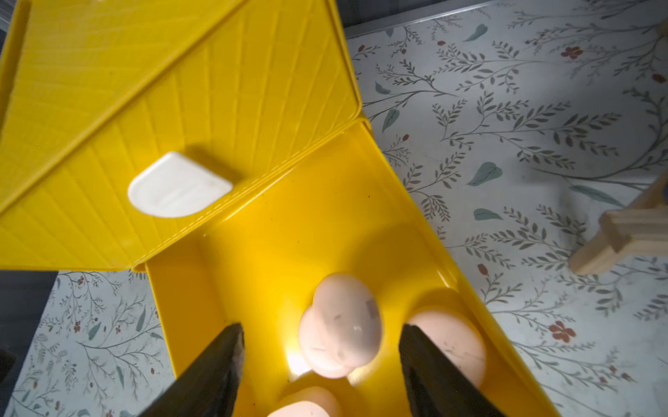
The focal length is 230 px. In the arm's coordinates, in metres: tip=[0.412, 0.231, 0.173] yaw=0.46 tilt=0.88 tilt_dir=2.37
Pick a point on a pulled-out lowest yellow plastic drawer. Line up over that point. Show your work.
Pulled-out lowest yellow plastic drawer: at (271, 245)
Going straight down, the gripper lands at: (384, 313)
Gap right in the image ≈ -0.081 m
Gap up in the image ≈ 0.053 m
Image right, in the arm's axes = (cos(yaw), sin(yaw)) = (cos(0.46), sin(0.46)) = (0.896, 0.444)
Image up, in the arm's axes = (-sin(yaw), cos(yaw)) = (-0.444, 0.896)
Move = gap right × image right + gap up × image up = -0.081 × (0.896, 0.444) + 0.053 × (-0.444, 0.896) = (-0.096, 0.012) m
New position = tip + move = (0.412, 0.231) + (-0.096, 0.012) = (0.316, 0.243) m
Length of the move = √((-0.096)² + 0.012²) = 0.097 m
Already lined up (within 0.02 m)? 0.097 ≥ 0.02, so no
